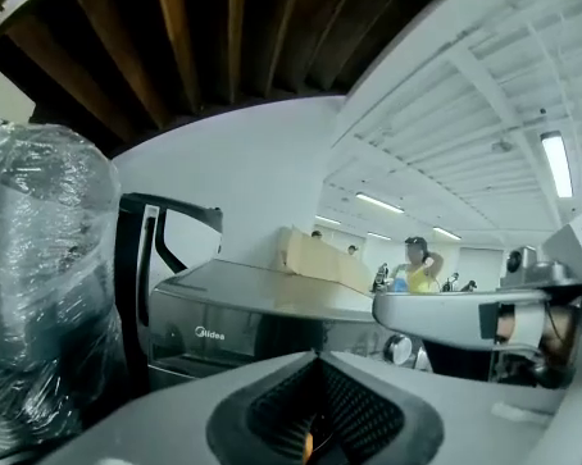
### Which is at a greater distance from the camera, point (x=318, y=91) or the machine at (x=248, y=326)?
Point (x=318, y=91).

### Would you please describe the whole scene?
A dark appliance with a Midea logo sits on a pale surface, with a bundle wrapped in clear plastic to its left and dark gripper parts in the foreground. Behind it is a large white room with strip lights on the ceiling, a tan panel that looks like cardboard, and a few people. Dark wooden slats run overhead at the top left.

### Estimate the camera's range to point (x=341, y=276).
Estimated at 0.96 metres.

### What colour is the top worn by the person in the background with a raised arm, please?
The top is yellow.

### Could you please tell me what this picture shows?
A wide-angle view from a gripper shows a dark Midea appliance beside a plastic-wrapped object, with people in a bright room in the background.

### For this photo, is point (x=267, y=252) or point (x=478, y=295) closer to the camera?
Point (x=478, y=295).

